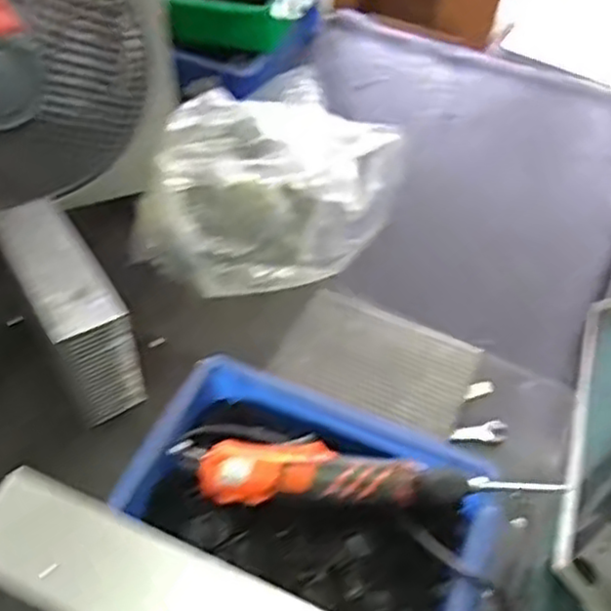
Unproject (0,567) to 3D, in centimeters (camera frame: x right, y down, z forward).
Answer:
(-17.9, 15.3, 41.0)

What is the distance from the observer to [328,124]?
0.819m

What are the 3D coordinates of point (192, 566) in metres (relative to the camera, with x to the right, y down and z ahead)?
(-0.066, 0.152, 0.411)

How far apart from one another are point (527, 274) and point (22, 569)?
2.343 feet

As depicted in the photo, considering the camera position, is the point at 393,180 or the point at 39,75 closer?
the point at 39,75

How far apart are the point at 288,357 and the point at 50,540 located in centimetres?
33.8

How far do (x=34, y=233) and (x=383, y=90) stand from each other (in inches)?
26.85

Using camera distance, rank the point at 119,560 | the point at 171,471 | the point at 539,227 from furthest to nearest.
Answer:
the point at 539,227 > the point at 171,471 > the point at 119,560

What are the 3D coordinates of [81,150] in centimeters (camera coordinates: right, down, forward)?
(-26.3, -18.2, 81.0)

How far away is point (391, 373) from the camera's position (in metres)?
0.726

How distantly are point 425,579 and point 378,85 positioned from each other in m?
0.807

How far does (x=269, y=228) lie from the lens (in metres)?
0.842

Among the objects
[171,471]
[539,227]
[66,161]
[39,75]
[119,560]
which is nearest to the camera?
[119,560]

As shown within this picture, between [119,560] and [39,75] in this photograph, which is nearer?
[119,560]

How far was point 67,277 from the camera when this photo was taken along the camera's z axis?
646mm

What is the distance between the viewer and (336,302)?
0.756 m

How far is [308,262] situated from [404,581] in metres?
0.376

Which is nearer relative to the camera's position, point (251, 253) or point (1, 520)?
point (1, 520)

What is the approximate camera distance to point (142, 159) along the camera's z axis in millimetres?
792

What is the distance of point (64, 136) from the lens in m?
0.788

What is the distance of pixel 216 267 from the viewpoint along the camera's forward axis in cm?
78.4

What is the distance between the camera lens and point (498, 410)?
0.747 m

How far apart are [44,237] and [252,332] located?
0.255 meters
